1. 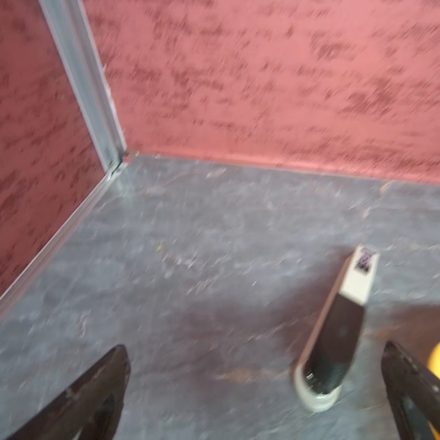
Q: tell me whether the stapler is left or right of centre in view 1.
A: right
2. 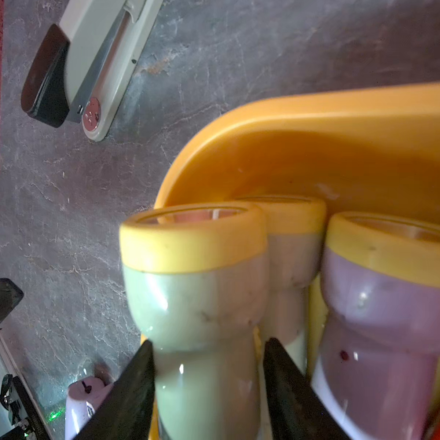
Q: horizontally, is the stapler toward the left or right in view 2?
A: left
